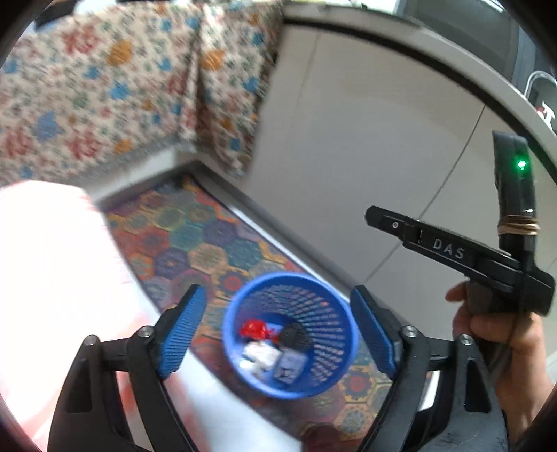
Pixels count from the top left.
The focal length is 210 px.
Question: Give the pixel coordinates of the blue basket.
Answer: column 334, row 376

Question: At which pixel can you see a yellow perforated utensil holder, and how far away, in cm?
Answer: No yellow perforated utensil holder in view

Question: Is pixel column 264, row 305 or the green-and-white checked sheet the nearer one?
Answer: Not found

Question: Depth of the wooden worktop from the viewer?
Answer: Not visible

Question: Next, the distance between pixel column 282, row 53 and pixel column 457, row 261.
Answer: 64.3 cm

